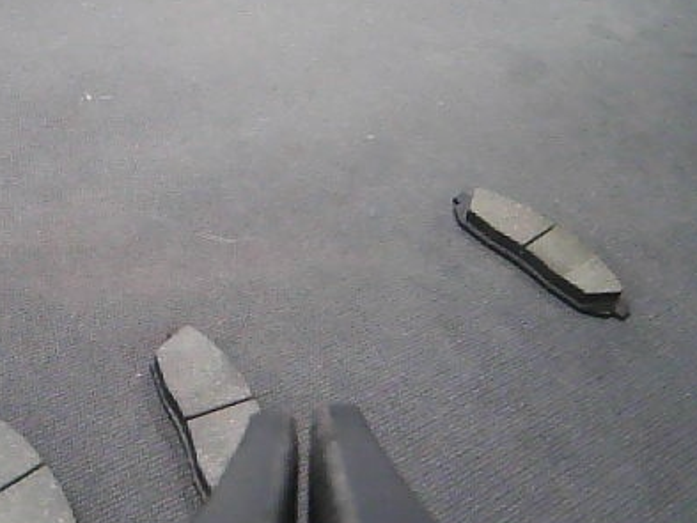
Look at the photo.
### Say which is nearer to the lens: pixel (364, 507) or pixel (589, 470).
pixel (364, 507)

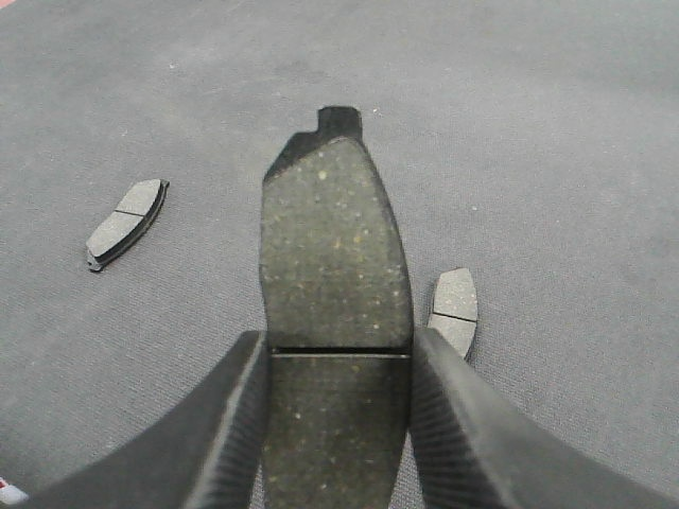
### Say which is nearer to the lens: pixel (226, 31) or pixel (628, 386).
pixel (628, 386)

